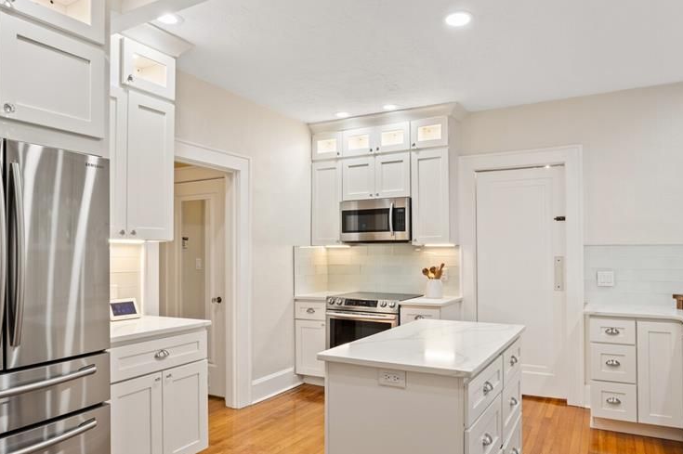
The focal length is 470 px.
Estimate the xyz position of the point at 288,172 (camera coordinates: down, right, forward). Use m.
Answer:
(-0.54, -0.52, 4.80)

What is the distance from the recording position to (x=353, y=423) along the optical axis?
1.95m

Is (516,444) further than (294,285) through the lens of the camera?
No

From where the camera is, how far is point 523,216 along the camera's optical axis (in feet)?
14.4

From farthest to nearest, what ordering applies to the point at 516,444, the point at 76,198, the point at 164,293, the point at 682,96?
1. the point at 164,293
2. the point at 682,96
3. the point at 516,444
4. the point at 76,198

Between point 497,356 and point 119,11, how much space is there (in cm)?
252

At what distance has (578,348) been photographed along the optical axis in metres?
4.05

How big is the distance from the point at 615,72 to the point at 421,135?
5.48ft

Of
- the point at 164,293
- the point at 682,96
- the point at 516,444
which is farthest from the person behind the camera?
the point at 164,293

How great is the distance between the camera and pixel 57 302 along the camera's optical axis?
2.08 metres

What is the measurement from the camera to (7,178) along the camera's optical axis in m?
1.94

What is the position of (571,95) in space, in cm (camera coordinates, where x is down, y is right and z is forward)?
(-115, 201, 416)

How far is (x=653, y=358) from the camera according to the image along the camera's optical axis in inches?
127

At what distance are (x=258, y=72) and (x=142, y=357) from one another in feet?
7.32

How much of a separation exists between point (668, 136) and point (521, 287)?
1724 millimetres

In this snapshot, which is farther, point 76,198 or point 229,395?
point 229,395

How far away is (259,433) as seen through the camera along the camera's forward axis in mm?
3466

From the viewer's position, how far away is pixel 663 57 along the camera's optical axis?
3325mm

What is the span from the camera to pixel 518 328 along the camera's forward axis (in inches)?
104

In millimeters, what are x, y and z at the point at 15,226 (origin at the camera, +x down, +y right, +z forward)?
(1, -1293, 1940)

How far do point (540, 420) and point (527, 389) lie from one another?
0.63 meters

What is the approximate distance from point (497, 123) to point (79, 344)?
391 centimetres

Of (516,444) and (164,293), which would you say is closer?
(516,444)
